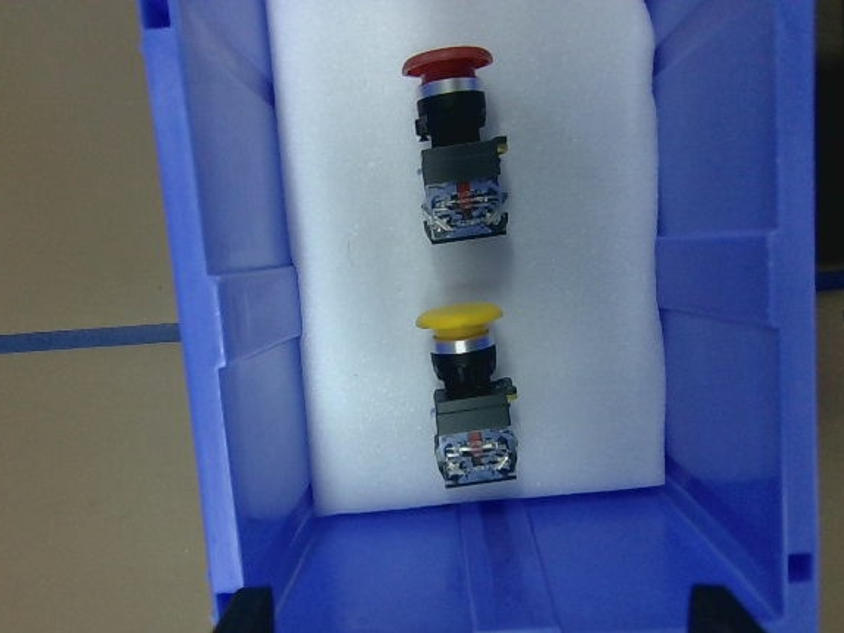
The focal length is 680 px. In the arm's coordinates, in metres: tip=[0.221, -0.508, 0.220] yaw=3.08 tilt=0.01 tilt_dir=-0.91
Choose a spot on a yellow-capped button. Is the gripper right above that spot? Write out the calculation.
Yellow-capped button: at (461, 322)
Where the gripper would land: (466, 451)
Error right in the image ≈ -0.002 m
Error up in the image ≈ 0.058 m
Image right, in the arm's axes = (cos(yaw), sin(yaw)) = (cos(3.08), sin(3.08)) = (-0.998, 0.062)
Image up, in the arm's axes = (-sin(yaw), cos(yaw)) = (-0.062, -0.998)
Move = error right * image right + error up * image up = -0.002 * (-0.998, 0.062) + 0.058 * (-0.062, -0.998) = (-0.002, -0.058) m
Target = tip + move = (0.221, -0.508) + (-0.002, -0.058) = (0.219, -0.566) m
Distance to move = sqrt((-0.002)^2 + (-0.058)^2) = 0.058 m
Lined up (within 0.02 m)? 0.058 >= 0.02, so no
